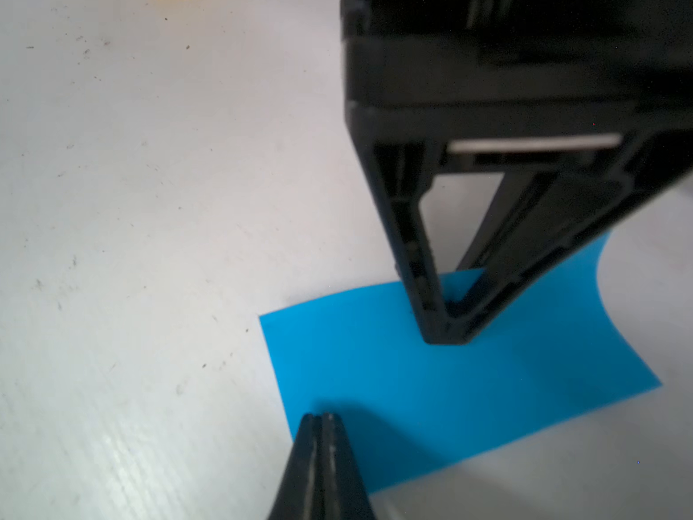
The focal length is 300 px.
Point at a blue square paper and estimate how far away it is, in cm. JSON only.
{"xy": [463, 392], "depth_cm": 10.4}
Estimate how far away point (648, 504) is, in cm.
8.6
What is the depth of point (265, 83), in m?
0.18
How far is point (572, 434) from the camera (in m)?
0.10
